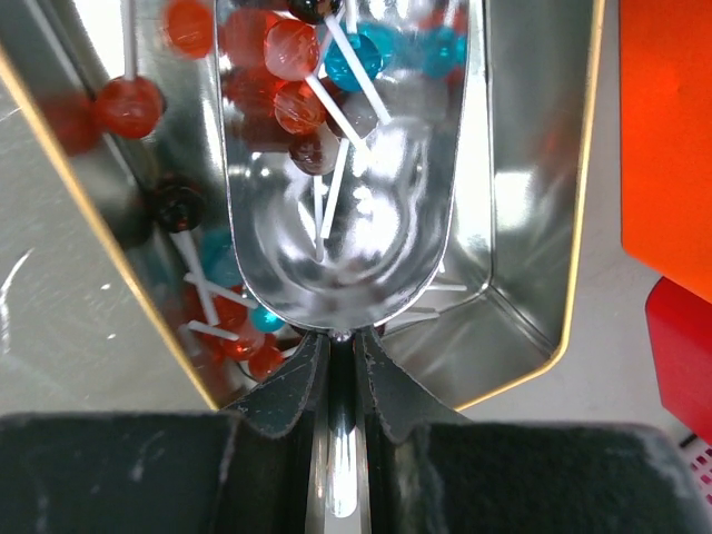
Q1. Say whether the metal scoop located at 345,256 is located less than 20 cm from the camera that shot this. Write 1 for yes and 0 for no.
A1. 1

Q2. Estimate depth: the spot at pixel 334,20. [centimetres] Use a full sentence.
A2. Relative to the camera, the spot at pixel 334,20 sits at a depth of 10.4 cm.

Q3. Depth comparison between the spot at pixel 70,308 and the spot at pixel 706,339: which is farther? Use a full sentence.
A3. Between the spot at pixel 70,308 and the spot at pixel 706,339, the object deeper in the scene is the spot at pixel 706,339.

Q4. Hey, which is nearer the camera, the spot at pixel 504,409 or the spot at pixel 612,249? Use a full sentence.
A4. Checking the spot at pixel 504,409 against the spot at pixel 612,249, the one with less depth is the spot at pixel 612,249.

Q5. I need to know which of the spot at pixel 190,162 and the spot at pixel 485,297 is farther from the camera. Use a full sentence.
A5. Of the pair the spot at pixel 190,162 and the spot at pixel 485,297, the one farther out is the spot at pixel 485,297.

